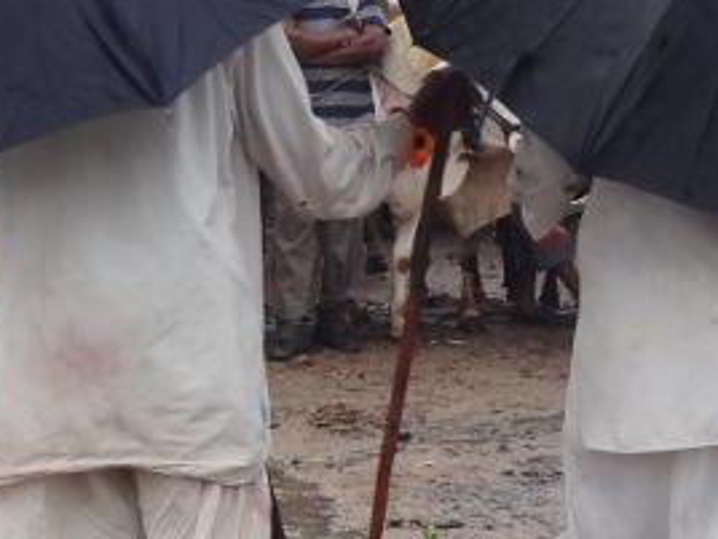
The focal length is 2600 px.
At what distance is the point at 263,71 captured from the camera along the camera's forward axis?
4.50m

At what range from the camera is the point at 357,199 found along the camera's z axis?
4693mm

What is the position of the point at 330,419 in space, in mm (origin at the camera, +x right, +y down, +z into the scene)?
(-119, 626, 10929)

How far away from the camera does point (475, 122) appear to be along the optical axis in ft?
18.4

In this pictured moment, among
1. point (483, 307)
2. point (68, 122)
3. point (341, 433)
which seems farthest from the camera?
point (483, 307)

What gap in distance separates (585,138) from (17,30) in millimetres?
944

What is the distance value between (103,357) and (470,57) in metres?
0.80

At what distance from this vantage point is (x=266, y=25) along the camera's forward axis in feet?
13.7

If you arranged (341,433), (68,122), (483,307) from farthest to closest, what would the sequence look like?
1. (483,307)
2. (341,433)
3. (68,122)

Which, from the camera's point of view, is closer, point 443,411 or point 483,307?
point 443,411

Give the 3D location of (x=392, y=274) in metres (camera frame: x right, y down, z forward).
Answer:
(0.17, 0.03, 13.09)

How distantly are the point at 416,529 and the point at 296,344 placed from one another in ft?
12.6

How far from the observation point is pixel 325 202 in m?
4.66

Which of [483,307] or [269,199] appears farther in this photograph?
[483,307]

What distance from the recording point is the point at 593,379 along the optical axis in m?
4.65

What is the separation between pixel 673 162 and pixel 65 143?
39.7 inches

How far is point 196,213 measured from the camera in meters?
4.38

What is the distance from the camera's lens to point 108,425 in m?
4.37

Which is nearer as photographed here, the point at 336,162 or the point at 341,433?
the point at 336,162

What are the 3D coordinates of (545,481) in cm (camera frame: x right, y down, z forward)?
(67, 76, 956)

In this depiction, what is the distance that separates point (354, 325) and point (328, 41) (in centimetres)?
247

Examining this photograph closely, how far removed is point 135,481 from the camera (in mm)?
4500

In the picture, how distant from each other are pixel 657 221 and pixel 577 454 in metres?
0.48
